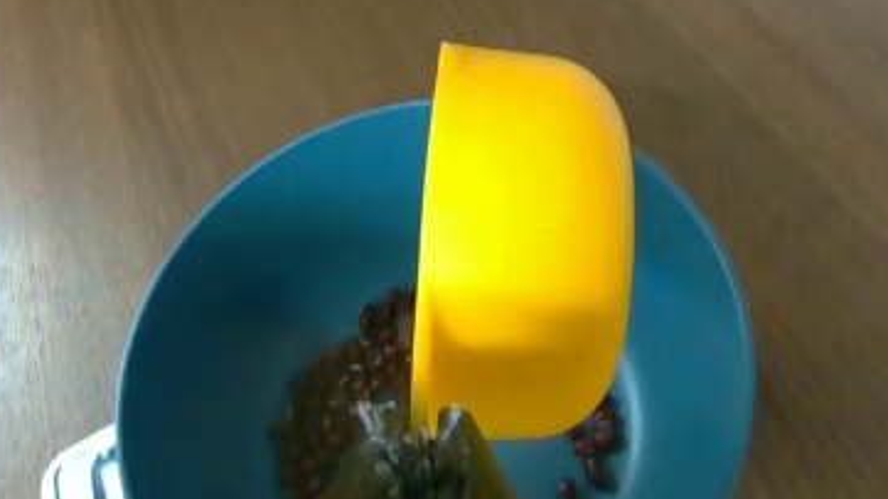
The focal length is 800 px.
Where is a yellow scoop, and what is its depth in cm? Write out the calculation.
Position in the image: (527, 200)
Endpoints: (420, 237), (631, 252)
Size in the image = √((631 - 420)² + (252 - 237)²) = 212 px
Physical size ≈ 3.1 cm
Distance from the camera = focal length × physical size / size in the image = 800 × 3.1 / 212 = 11.7 cm
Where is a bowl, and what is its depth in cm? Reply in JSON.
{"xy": [293, 251], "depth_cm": 27.7}
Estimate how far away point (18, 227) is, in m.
0.397
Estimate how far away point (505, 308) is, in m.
0.108
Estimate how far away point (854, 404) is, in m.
0.284
